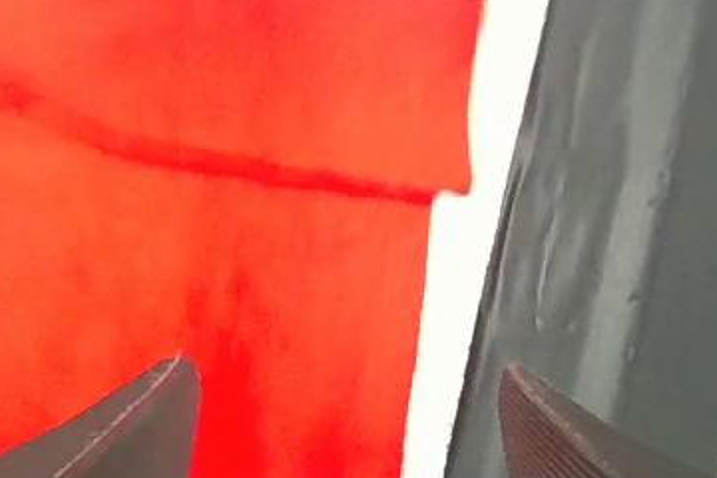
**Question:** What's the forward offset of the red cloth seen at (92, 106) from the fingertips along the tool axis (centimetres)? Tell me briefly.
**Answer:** 11.6 centimetres.

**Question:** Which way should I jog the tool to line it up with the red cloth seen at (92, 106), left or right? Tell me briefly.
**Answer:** That's left.

